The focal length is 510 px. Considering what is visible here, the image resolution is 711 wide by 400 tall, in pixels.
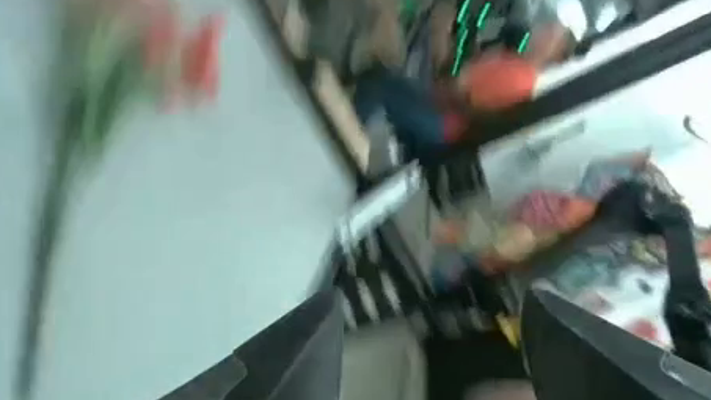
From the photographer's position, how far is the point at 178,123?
1.483ft

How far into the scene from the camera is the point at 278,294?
0.494 metres

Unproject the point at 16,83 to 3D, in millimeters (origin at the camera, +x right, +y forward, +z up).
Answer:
(-206, 324, 70)

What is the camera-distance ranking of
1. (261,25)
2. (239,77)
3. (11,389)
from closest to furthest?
(11,389) → (239,77) → (261,25)

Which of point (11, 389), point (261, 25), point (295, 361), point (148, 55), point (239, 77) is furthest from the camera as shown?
point (261, 25)

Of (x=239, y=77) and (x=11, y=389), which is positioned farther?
(x=239, y=77)

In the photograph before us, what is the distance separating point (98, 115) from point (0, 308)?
6.23 inches

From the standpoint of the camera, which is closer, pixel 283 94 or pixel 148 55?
pixel 148 55

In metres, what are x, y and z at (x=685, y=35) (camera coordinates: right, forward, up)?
(0.400, 0.599, 0.200)

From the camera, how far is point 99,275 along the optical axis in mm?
325

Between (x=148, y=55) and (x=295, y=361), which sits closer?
(x=295, y=361)

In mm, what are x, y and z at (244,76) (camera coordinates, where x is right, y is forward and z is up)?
(-125, 591, 139)

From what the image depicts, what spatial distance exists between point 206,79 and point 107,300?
0.267 m

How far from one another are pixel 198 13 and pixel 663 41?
544 mm

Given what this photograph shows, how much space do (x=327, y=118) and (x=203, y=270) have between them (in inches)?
15.63

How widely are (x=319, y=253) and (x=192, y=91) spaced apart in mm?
227

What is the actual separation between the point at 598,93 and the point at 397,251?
0.370 m

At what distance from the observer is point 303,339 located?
0.079m

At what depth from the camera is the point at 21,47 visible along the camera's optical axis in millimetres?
337

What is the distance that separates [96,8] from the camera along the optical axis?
413 mm

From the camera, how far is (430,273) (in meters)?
0.856

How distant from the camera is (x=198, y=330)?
1.246ft

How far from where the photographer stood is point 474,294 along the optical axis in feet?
2.646
